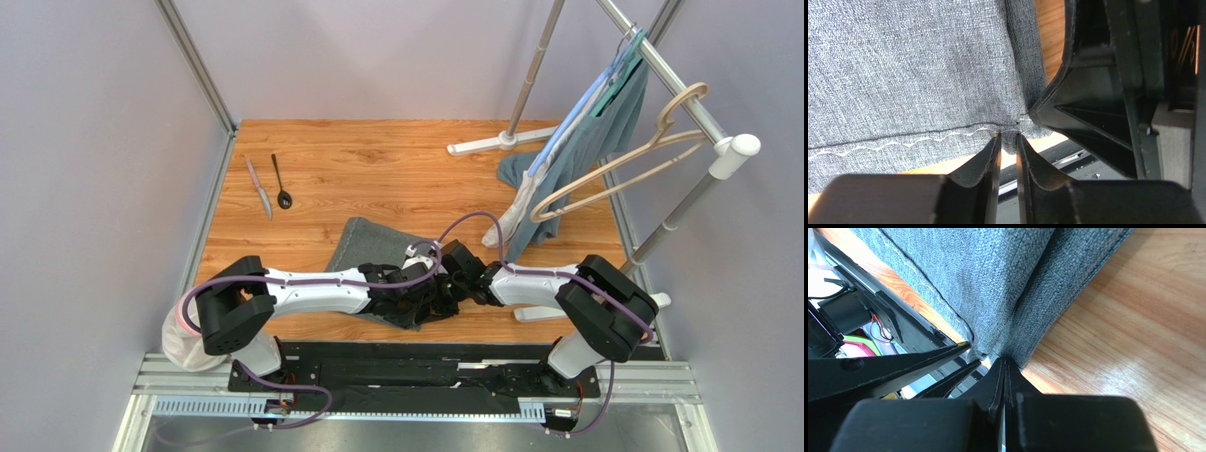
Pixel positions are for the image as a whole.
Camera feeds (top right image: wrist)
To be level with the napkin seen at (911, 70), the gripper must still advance 22 mm.
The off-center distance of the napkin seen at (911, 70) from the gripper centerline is 63 mm to the left.
